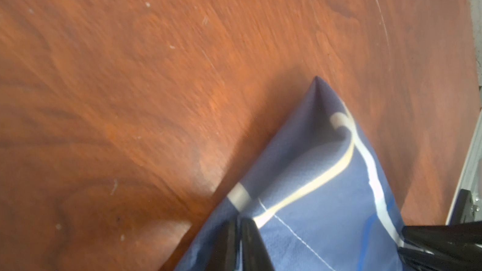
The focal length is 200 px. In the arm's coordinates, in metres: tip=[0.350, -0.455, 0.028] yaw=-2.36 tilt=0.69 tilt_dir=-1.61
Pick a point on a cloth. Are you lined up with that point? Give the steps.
Cloth: pixel (314, 193)
Where the gripper would land if lowered straight down: (242, 221)
Offset right in the picture ~ 0.049 m
Offset up in the picture ~ 0.002 m
Picture right, in the arm's axes = (cos(yaw), sin(yaw)) = (cos(-2.36), sin(-2.36)) = (-0.710, -0.704)
Picture up, in the arm's axes = (-sin(yaw), cos(yaw)) = (0.704, -0.710)
Move = offset right * picture right + offset up * picture up = 0.049 * (-0.710, -0.704) + 0.002 * (0.704, -0.710) = (-0.033, -0.036) m
Goal = tip + move = (0.350, -0.455) + (-0.033, -0.036) = (0.317, -0.491) m
Length of the move = sqrt((-0.033)**2 + (-0.036)**2) = 0.049 m
Lined up (within 0.02 m)? 0.049 >= 0.02, so no
